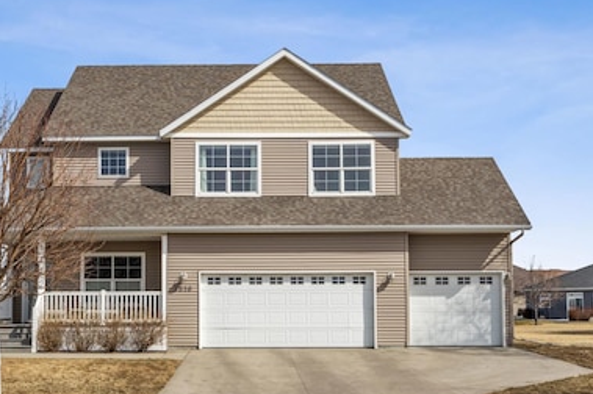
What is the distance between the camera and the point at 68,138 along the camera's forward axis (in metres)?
21.9

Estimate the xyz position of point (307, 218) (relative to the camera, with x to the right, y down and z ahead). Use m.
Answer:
(0.30, 0.60, 21.70)

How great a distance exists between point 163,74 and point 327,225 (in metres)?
10.3

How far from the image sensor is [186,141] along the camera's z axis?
22902 millimetres

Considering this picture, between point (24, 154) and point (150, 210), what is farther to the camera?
point (150, 210)

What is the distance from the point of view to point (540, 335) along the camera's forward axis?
1269 inches

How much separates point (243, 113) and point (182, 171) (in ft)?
8.29

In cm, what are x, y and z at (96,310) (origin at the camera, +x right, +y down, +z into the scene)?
(-555, 314, 2065)

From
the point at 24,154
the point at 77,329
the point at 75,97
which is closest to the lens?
the point at 24,154

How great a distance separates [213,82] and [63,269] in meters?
11.3

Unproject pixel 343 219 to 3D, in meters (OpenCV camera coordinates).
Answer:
(1.31, 0.65, 21.72)

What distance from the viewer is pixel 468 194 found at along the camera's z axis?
78.2 ft

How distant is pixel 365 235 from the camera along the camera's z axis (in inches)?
863

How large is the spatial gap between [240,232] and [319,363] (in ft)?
15.6

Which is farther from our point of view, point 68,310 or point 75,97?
point 75,97

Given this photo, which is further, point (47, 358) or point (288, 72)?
point (288, 72)

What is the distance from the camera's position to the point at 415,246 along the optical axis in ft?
74.5

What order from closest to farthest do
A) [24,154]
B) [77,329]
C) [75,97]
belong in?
[24,154], [77,329], [75,97]

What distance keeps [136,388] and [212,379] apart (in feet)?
6.40

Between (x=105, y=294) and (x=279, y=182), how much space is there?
6170 millimetres

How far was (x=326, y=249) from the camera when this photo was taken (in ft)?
71.3

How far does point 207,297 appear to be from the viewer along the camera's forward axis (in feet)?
70.5

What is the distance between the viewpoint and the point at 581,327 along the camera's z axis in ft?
144
